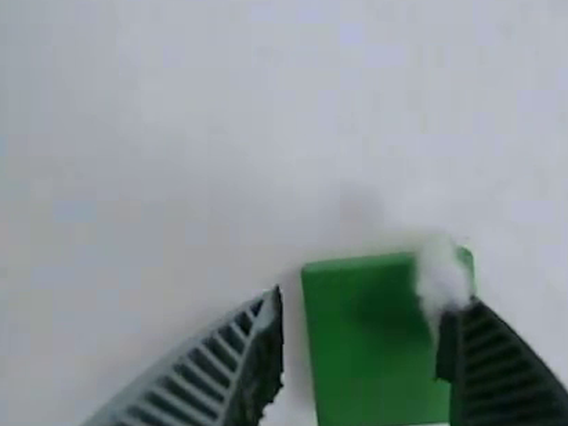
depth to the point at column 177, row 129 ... 5.4 in
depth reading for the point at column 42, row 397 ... 5.7 in
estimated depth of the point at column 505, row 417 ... 3.6 in
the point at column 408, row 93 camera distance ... 5.2 in
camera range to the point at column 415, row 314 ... 4.9 in
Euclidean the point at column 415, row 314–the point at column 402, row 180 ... 1.1 in
